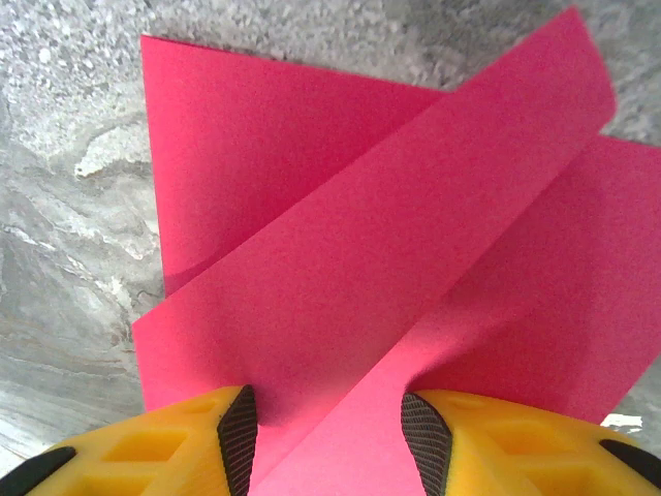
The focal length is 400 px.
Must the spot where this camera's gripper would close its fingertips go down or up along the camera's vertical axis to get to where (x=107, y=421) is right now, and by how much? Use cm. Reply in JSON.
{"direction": "down", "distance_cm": 2.7}

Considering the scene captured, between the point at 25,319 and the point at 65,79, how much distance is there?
88 millimetres

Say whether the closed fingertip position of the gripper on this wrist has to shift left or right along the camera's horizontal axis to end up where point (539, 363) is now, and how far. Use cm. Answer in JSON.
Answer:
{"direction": "right", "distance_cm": 3.7}

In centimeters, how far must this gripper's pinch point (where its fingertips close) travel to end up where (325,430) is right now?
1.3

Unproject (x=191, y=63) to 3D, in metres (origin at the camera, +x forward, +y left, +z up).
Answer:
(0.068, 0.024, 0.032)

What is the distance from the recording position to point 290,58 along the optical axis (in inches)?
2.51

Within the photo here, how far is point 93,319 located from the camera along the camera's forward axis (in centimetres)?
11.6

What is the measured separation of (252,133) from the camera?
70mm

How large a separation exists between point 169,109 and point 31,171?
0.157 ft

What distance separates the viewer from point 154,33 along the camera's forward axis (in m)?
0.069

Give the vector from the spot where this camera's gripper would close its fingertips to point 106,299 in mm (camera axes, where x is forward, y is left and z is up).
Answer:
(16, 62, 22)

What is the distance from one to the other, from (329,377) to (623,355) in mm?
54

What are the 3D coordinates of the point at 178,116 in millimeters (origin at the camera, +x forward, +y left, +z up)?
(73, 28, 24)

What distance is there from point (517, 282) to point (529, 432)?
2.7 cm

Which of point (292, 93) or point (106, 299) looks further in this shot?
point (106, 299)

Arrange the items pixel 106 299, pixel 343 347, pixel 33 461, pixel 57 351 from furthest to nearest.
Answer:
pixel 57 351 → pixel 106 299 → pixel 343 347 → pixel 33 461

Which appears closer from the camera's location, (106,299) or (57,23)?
(57,23)

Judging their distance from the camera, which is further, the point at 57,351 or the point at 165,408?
the point at 57,351

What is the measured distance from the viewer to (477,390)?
0.080 metres

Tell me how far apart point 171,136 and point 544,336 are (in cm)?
7.7

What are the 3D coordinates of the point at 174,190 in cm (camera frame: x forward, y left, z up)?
(8.1, 3.2, 1.2)

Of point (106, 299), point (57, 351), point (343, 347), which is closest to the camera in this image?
point (343, 347)

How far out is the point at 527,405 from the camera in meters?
0.078

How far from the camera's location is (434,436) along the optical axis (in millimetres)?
78

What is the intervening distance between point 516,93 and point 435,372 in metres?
0.053

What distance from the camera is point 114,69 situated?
7.5 centimetres

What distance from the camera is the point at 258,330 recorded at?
87 mm
